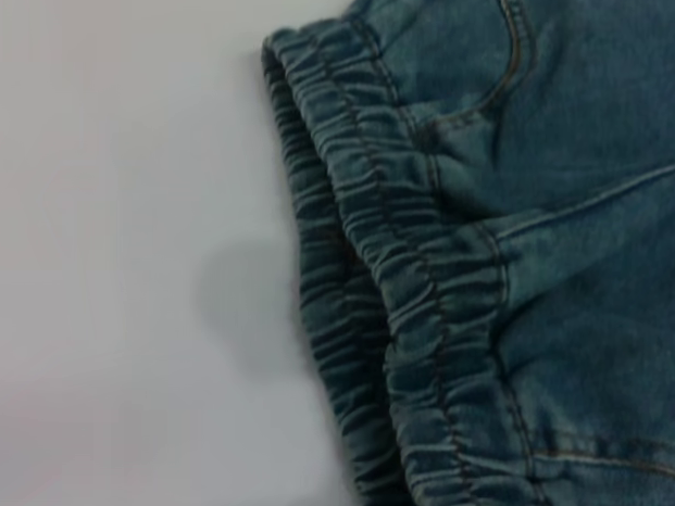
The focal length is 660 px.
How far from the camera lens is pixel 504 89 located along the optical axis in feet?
1.01

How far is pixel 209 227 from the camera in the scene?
10.88 inches

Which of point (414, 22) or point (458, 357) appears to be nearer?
point (458, 357)

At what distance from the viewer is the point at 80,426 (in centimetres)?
24.3

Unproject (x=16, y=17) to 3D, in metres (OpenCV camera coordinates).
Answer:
(-0.151, -0.111, 0.315)

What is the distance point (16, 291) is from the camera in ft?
0.86

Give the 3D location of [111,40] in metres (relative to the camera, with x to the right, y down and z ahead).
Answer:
(-0.106, -0.100, 0.312)

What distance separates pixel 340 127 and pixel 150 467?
6.09 inches

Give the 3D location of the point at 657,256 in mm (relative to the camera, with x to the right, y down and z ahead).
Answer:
(133, 2, 280)

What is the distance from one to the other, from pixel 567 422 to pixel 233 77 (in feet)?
0.67

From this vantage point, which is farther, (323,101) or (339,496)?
(323,101)

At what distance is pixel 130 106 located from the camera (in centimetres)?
29.8

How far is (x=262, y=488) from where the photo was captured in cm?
23.7

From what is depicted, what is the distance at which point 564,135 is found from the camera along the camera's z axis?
302mm

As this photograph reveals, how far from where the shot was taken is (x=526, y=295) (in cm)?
26.4

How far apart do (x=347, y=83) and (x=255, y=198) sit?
0.07 meters

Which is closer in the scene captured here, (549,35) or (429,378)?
(429,378)

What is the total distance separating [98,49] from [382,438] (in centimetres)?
21.7

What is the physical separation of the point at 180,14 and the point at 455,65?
0.437ft

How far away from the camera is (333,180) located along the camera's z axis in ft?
0.89

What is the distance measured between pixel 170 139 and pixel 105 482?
14.4 centimetres
